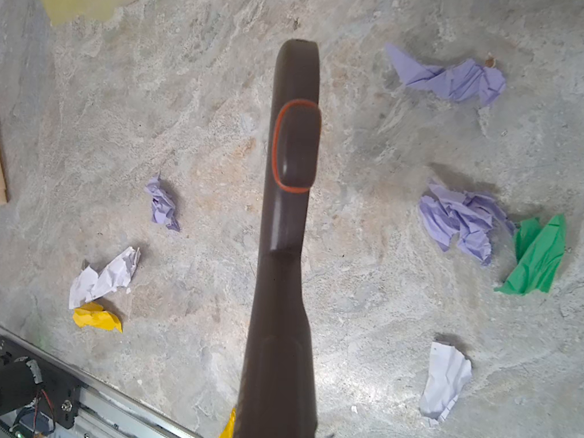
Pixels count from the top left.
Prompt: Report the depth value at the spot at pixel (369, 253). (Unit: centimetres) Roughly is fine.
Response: ~36 centimetres

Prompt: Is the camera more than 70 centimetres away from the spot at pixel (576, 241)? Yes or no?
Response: No

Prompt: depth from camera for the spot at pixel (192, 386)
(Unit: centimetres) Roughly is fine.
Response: ~44 centimetres

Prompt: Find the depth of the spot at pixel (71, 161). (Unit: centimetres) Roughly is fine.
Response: ~52 centimetres

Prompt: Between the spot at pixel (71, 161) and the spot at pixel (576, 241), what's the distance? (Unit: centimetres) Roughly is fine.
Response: ~57 centimetres

